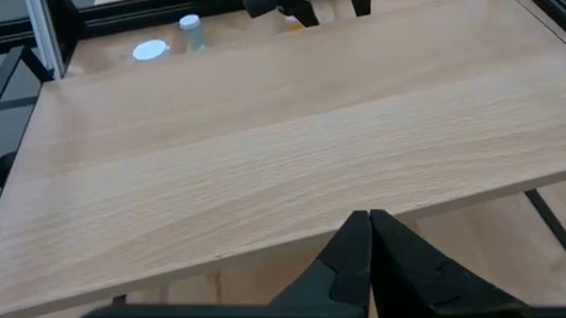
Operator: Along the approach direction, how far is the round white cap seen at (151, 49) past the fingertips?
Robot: 14.1 inches
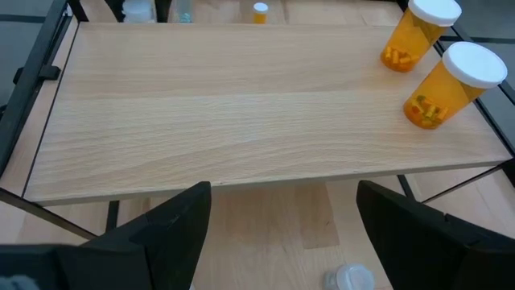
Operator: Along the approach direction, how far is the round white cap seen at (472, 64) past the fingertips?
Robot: 4.1 inches
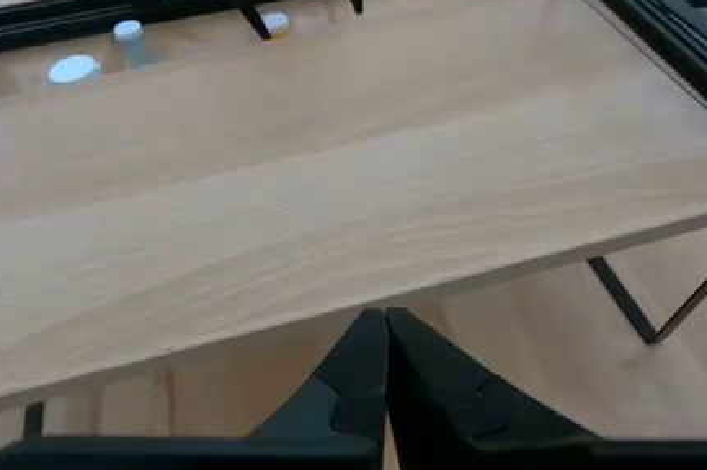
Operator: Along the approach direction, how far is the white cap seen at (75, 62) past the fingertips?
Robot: 14.3 inches
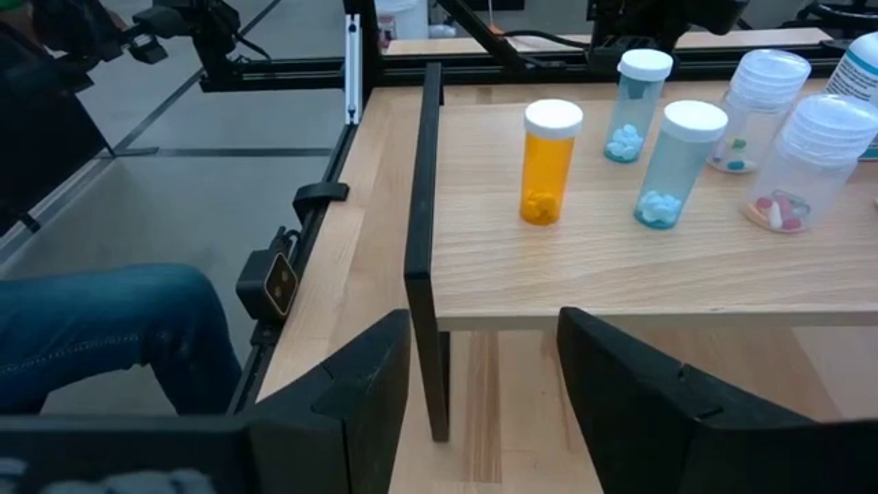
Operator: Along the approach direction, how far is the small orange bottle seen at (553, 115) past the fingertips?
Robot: 4.6 inches
